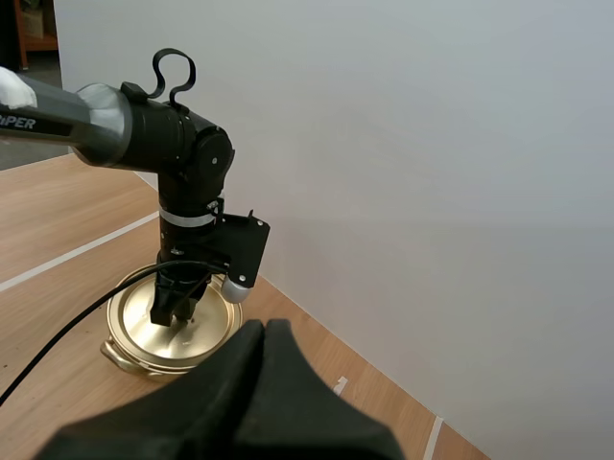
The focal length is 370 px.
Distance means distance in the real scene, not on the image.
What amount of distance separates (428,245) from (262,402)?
45.1 centimetres

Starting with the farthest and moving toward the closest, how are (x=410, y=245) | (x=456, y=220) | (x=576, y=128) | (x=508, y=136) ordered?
(x=410, y=245) → (x=456, y=220) → (x=508, y=136) → (x=576, y=128)

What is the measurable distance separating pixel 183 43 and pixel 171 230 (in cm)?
33.9

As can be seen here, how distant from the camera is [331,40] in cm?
43.5

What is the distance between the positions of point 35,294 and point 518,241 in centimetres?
62.7

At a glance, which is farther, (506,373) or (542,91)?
(506,373)

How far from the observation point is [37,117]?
0.22 metres

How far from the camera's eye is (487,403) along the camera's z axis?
54.4 cm

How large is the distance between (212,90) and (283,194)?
0.19m

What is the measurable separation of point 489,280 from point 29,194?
2.389 ft

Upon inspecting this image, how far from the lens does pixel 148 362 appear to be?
0.42 metres

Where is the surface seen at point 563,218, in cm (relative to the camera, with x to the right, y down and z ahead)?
(26.9, -1.6, 38.9)

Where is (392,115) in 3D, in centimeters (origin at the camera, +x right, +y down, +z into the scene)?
(9.8, -13.9, 43.6)

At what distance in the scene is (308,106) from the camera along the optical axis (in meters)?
0.49

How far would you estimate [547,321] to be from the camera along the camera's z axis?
1.461 feet

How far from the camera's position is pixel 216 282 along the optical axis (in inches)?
21.32

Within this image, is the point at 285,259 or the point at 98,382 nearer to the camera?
the point at 98,382

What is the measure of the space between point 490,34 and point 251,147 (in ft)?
1.13

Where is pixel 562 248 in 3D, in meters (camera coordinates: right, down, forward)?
(0.276, 0.016, 0.402)

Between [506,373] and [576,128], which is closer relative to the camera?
[576,128]

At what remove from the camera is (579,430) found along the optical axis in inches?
19.16

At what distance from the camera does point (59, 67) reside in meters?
2.00

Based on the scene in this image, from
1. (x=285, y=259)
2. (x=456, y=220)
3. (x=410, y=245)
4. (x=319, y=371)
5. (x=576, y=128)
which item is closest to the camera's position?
(x=576, y=128)
